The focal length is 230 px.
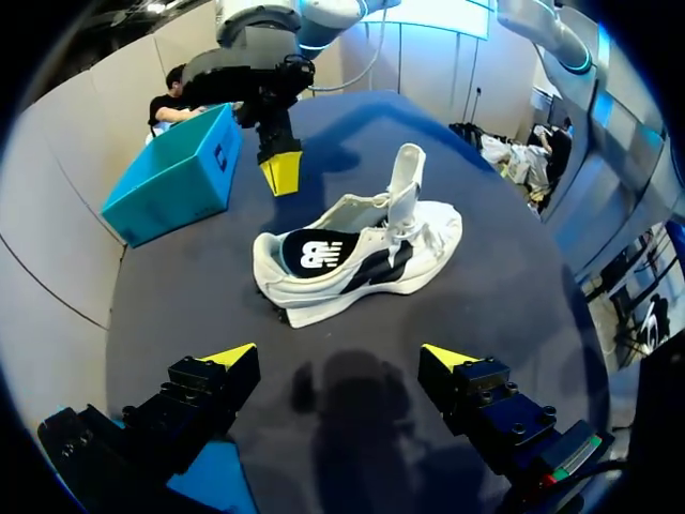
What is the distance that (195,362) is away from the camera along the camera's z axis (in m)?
0.07

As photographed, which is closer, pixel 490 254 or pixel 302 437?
pixel 302 437

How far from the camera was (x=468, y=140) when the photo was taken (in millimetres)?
1777

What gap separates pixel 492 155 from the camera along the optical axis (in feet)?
5.61

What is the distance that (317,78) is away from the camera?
1567mm

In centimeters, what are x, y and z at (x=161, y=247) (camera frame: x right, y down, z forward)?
(-38.6, -3.1, 37.5)

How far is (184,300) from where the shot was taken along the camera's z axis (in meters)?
0.31

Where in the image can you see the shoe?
(354,251)

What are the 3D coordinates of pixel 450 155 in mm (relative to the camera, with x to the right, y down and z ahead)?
(274, -266, 473)

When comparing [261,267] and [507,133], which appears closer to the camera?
[261,267]

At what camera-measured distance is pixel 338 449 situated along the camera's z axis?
0.19 m

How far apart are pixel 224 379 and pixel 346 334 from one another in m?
0.22

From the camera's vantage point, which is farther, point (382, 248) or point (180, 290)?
point (180, 290)

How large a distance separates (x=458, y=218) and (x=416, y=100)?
86.72 inches

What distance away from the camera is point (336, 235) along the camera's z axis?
25.5cm

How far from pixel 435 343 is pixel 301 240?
203 millimetres

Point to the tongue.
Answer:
(408,172)

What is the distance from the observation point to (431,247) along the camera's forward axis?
0.26 meters

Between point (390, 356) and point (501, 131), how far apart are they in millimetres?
3014

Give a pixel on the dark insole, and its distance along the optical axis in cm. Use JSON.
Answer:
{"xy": [320, 255], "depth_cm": 24.0}
